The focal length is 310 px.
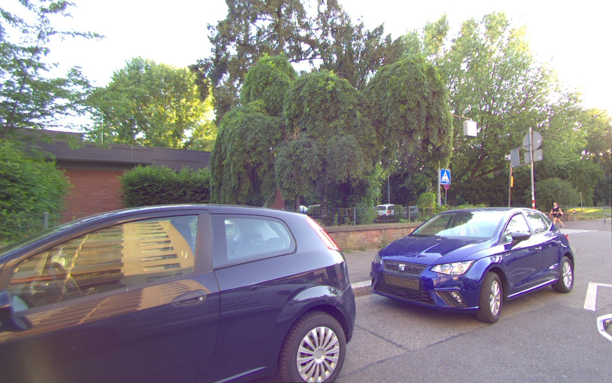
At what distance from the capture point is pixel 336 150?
865cm

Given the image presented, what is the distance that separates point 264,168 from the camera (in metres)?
9.80

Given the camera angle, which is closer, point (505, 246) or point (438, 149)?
point (505, 246)

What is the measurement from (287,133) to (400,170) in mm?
29933

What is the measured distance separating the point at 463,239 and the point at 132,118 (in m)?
53.6

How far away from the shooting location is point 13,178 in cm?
607

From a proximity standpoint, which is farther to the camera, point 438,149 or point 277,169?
point 438,149

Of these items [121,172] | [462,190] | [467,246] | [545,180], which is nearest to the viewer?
[467,246]

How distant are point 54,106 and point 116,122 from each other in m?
42.2

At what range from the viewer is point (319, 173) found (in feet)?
30.0

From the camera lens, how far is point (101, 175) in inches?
578

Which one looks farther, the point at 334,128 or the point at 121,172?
the point at 121,172

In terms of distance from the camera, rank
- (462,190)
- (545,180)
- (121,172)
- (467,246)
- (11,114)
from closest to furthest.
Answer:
(467,246) → (11,114) → (121,172) → (545,180) → (462,190)

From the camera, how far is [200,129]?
46.2 m

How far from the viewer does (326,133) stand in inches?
364

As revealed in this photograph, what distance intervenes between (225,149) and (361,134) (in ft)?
13.8

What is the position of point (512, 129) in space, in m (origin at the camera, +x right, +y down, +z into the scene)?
(19.26, -5.85, 29.56)

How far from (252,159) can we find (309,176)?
6.55 feet

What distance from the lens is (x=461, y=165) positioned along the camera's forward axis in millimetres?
34038

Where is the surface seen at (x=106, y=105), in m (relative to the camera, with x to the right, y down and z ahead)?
(-6.73, -2.82, 10.46)

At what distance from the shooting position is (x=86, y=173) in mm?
14393

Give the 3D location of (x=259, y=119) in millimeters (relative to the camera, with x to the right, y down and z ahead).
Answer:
(-1522, -2238, 9795)

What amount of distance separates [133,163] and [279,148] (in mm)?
9953
